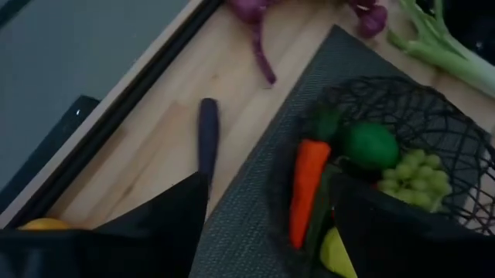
If the dark aubergine were moved slightly rightward in the frame, would it get farther from the round green fruit @ column 371, row 144 in the image?
Answer: no
Would telling the robot to swing its gripper rightward in the camera frame send it away from it or toward it, with respect to the round green fruit @ column 371, row 144?
Answer: toward it
A person stands opposite the camera, facing it. Is 'reach right from the dark aubergine' the right advice for getting the carrot?
Answer: no
